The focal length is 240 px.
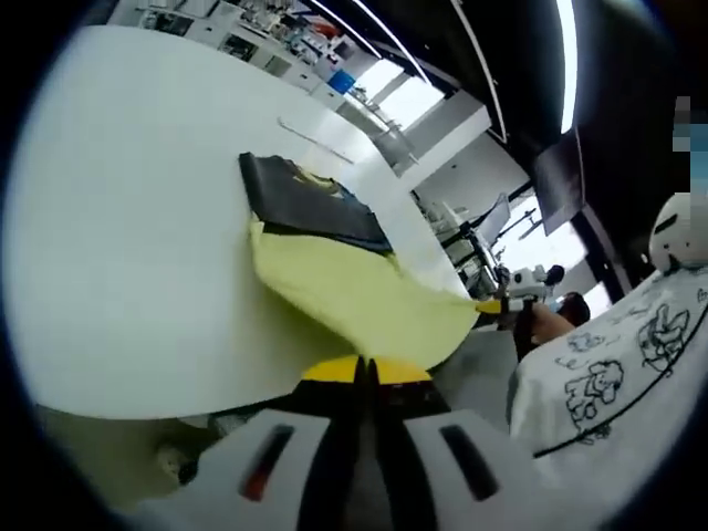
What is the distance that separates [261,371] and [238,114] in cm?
50.6

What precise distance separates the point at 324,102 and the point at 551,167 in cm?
238.0

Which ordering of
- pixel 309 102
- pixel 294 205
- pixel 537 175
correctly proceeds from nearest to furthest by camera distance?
pixel 294 205, pixel 537 175, pixel 309 102

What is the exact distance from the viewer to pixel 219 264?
0.205 m

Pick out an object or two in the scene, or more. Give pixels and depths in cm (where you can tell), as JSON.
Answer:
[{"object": "white printed shirt", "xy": [620, 365]}, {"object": "dark rectangular template", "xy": [310, 199], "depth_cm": 38.5}, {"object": "white table", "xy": [133, 220]}, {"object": "yellow garment", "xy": [354, 294]}]

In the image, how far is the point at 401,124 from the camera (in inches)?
217.54

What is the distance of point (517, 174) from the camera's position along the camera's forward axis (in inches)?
166.12

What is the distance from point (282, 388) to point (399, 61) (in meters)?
7.921

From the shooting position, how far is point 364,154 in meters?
0.954

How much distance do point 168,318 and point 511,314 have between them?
525 millimetres

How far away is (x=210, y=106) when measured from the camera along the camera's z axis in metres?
0.323

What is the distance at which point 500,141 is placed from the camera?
4.386m

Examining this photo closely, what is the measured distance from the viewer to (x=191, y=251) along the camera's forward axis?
186mm

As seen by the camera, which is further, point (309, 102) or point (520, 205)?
point (520, 205)

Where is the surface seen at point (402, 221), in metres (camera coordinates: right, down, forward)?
(0.124, -0.123, 0.746)

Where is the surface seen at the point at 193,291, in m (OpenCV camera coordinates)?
(-0.155, 0.029, 0.169)

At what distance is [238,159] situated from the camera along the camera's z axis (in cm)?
31.3

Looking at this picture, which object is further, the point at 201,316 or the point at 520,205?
the point at 520,205
